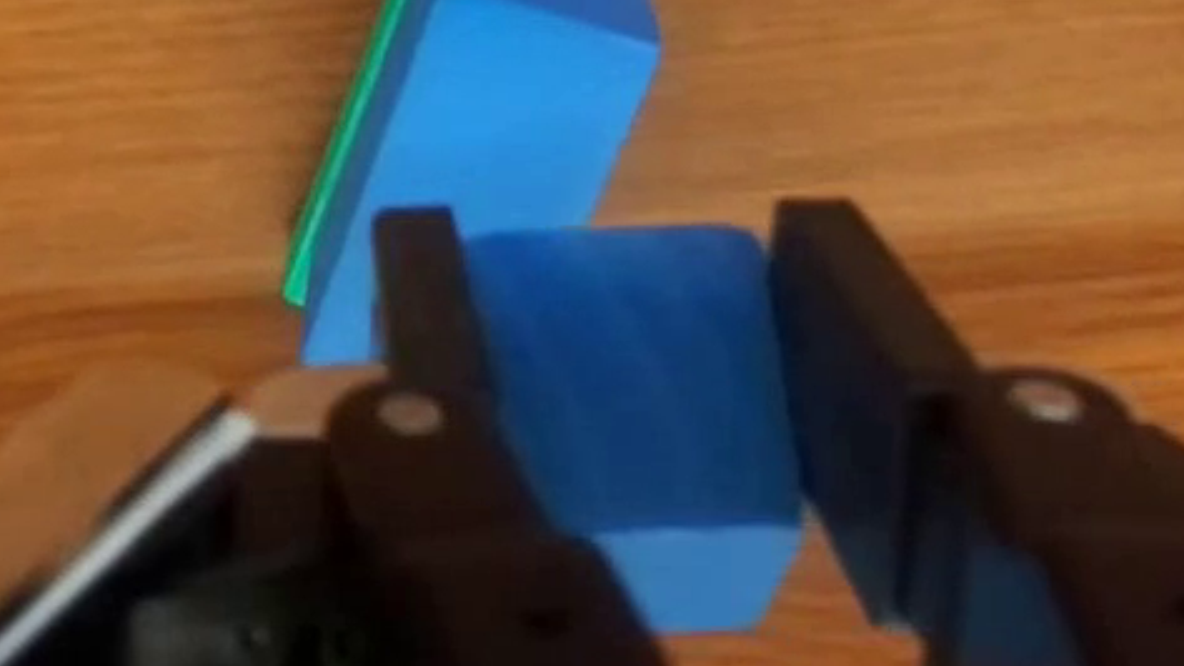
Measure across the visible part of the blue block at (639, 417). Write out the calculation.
Real size ≈ 3.8 cm
Opposite edges: (610, 230), (673, 628)
Size in the image = sqrt((673 - 610)^2 + (628 - 230)^2) = 403 px
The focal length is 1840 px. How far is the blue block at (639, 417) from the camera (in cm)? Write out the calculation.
Depth = focal length * real size / size in the image = 1840 * 3.8 / 403 = 17.3 cm
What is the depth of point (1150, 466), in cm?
11.8
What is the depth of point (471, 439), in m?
0.122
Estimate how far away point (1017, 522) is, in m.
0.111
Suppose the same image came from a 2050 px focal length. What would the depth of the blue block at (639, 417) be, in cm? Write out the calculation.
Depth = focal length * real size / size in the image = 2050 * 3.8 / 403 = 19.3 cm
